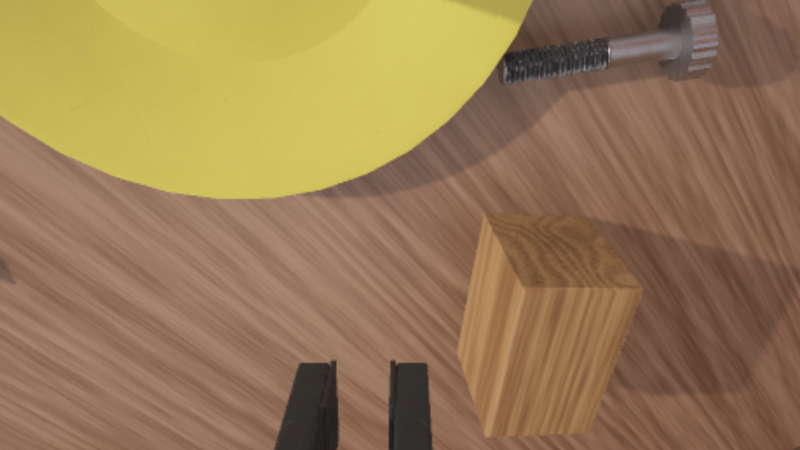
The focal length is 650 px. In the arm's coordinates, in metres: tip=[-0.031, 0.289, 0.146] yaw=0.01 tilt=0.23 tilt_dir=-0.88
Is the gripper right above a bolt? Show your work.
Bolt: at (671, 44)
Where the gripper would land: (335, 180)
Error right in the image ~ 0.128 m
Error up in the image ~ 0.057 m
Image right, in the arm's axes = (cos(yaw), sin(yaw)) = (cos(0.01), sin(0.01)) = (1.000, 0.010)
Image up, in the arm's axes = (-sin(yaw), cos(yaw)) = (-0.010, 1.000)
Move = error right * image right + error up * image up = 0.128 * (1.000, 0.010) + 0.057 * (-0.010, 1.000) = (0.127, 0.058) m
New position = tip + move = (-0.031, 0.289) + (0.127, 0.058) = (0.096, 0.347) m
Distance to move = sqrt(0.127**2 + 0.058**2) = 0.140 m
Lined up (within 0.02 m)? 0.140 >= 0.02, so no
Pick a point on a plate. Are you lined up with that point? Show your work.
Plate: at (241, 63)
Where the gripper would land: (335, 180)
Error right in the image ~ -0.032 m
Error up in the image ~ 0.049 m
Image right, in the arm's axes = (cos(yaw), sin(yaw)) = (cos(0.01), sin(0.01)) = (1.000, 0.010)
Image up, in the arm's axes = (-sin(yaw), cos(yaw)) = (-0.010, 1.000)
Move = error right * image right + error up * image up = -0.032 * (1.000, 0.010) + 0.049 * (-0.010, 1.000) = (-0.032, 0.049) m
New position = tip + move = (-0.031, 0.289) + (-0.032, 0.049) = (-0.063, 0.338) m
Distance to move = sqrt((-0.032)**2 + 0.049**2) = 0.059 m
Lined up (within 0.02 m)? 0.059 >= 0.02, so no
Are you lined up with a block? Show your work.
Block: at (542, 323)
Where the gripper would land: (335, 180)
Error right in the image ~ 0.075 m
Error up in the image ~ -0.037 m
Image right, in the arm's axes = (cos(yaw), sin(yaw)) = (cos(0.01), sin(0.01)) = (1.000, 0.010)
Image up, in the arm's axes = (-sin(yaw), cos(yaw)) = (-0.010, 1.000)
Move = error right * image right + error up * image up = 0.075 * (1.000, 0.010) + (-0.037) * (-0.010, 1.000) = (0.075, -0.036) m
New position = tip + move = (-0.031, 0.289) + (0.075, -0.036) = (0.044, 0.253) m
Distance to move = sqrt(0.075**2 + (-0.036)**2) = 0.083 m
Lined up (within 0.02 m)? 0.083 >= 0.02, so no
